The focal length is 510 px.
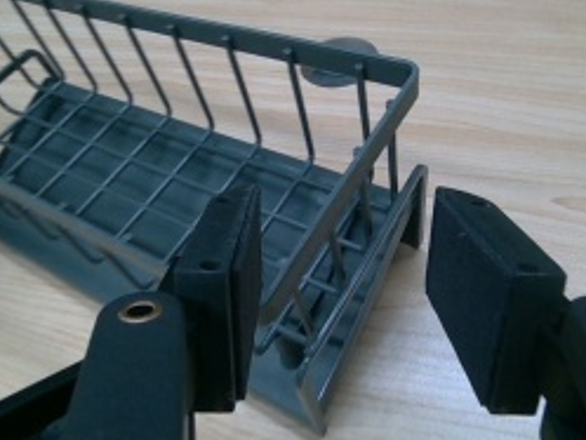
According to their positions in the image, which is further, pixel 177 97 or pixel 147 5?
pixel 147 5

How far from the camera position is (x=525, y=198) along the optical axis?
235mm

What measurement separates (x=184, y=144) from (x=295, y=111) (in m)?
0.07

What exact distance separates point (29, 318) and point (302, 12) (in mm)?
259

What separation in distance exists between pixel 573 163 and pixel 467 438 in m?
0.14

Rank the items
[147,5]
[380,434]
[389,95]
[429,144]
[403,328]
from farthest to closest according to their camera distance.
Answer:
[147,5] > [389,95] > [429,144] > [403,328] > [380,434]

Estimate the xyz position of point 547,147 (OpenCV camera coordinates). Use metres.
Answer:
(0.126, -0.036, 0.250)

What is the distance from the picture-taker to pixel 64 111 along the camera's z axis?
11.54 inches

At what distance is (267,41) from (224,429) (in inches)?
5.96

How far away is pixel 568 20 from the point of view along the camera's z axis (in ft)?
0.99

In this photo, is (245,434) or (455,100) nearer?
(245,434)

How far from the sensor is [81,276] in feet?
0.83

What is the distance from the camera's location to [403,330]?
8.32 inches

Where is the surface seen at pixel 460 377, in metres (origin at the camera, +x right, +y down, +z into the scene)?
(0.064, 0.061, 0.196)

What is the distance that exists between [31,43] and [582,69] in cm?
39.4

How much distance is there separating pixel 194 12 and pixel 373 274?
28.3 cm

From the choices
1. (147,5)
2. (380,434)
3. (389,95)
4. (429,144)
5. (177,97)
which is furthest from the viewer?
(147,5)

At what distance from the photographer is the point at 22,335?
0.813ft

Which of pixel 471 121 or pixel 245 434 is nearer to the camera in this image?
pixel 245 434

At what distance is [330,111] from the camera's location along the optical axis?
0.30 meters

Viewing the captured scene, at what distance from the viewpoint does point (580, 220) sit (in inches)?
8.82

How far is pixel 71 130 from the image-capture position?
11.20 inches

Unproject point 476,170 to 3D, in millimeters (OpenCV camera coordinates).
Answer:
(91, -25, 251)
